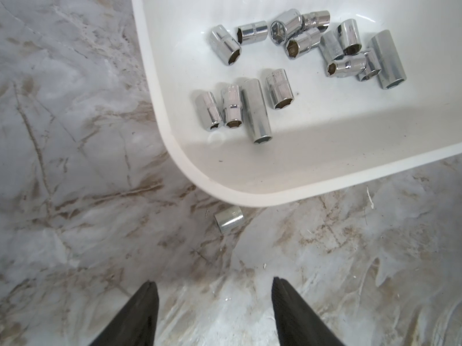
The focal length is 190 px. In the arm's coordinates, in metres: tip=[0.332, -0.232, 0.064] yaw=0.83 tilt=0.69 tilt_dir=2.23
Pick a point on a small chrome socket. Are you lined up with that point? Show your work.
Small chrome socket: at (277, 83)
Spot straight below the gripper: (206, 267)
Error right in the image ≈ 0.056 m
Error up in the image ≈ 0.136 m
Image right, in the arm's axes = (cos(yaw), sin(yaw)) = (cos(0.83), sin(0.83)) = (0.675, 0.738)
Image up, in the arm's axes = (-sin(yaw), cos(yaw)) = (-0.738, 0.675)
Move = error right * image right + error up * image up = 0.056 * (0.675, 0.738) + 0.136 * (-0.738, 0.675) = (-0.063, 0.133) m
Goal = tip + move = (0.332, -0.232) + (-0.063, 0.133) = (0.269, -0.099) m
Length of the move = sqrt((-0.063)^2 + 0.133^2) = 0.147 m
Lined up (within 0.02 m)? 0.147 >= 0.02, so no
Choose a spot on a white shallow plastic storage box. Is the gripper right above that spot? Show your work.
White shallow plastic storage box: at (352, 132)
Spot straight below the gripper: (206, 267)
Error right in the image ≈ 0.129 m
Error up in the image ≈ 0.103 m
Image right, in the arm's axes = (cos(yaw), sin(yaw)) = (cos(0.83), sin(0.83)) = (0.675, 0.738)
Image up, in the arm's axes = (-sin(yaw), cos(yaw)) = (-0.738, 0.675)
Move = error right * image right + error up * image up = 0.129 * (0.675, 0.738) + 0.103 * (-0.738, 0.675) = (0.011, 0.165) m
Goal = tip + move = (0.332, -0.232) + (0.011, 0.165) = (0.343, -0.067) m
Length of the move = sqrt(0.011^2 + 0.165^2) = 0.165 m
Lined up (within 0.02 m)? 0.165 >= 0.02, so no
